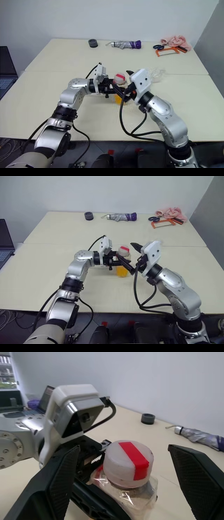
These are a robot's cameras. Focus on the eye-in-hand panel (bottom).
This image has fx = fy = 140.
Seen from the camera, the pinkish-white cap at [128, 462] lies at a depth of 9.6 cm.
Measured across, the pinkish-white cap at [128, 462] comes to 3.7 cm.
